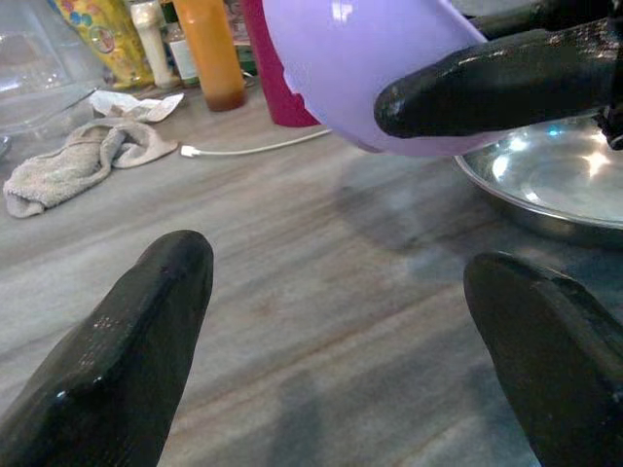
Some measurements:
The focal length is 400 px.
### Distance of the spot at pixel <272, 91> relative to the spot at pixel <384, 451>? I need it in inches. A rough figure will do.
13 inches

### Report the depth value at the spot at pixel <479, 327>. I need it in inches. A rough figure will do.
4 inches

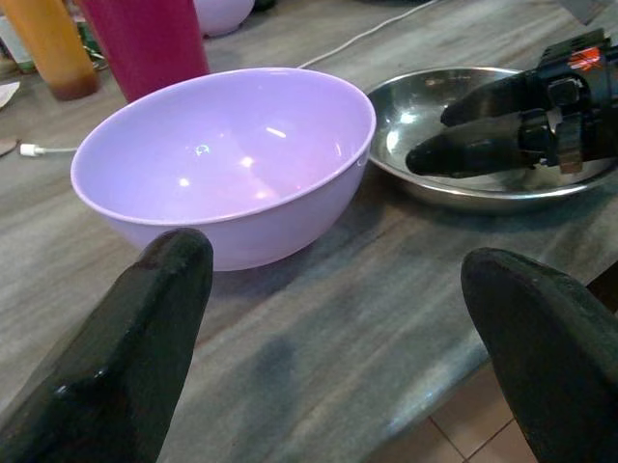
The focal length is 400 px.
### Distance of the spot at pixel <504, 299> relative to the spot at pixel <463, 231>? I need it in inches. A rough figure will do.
5 inches

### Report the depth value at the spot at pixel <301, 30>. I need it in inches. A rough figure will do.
19 inches

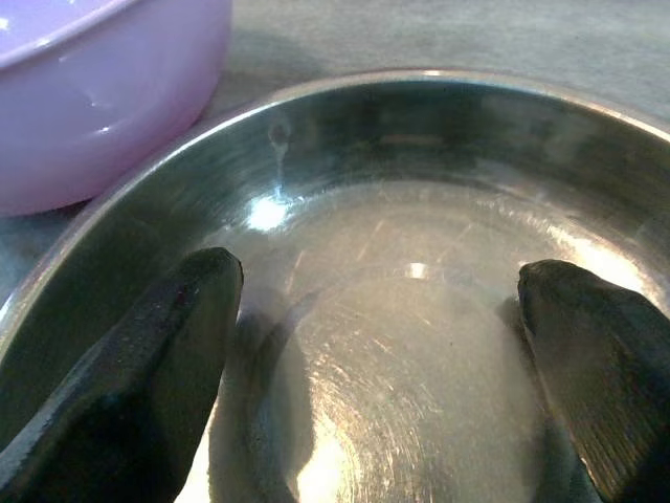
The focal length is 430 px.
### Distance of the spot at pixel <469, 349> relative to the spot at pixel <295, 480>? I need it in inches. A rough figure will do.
2 inches

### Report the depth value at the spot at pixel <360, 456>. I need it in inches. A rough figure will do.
4 inches

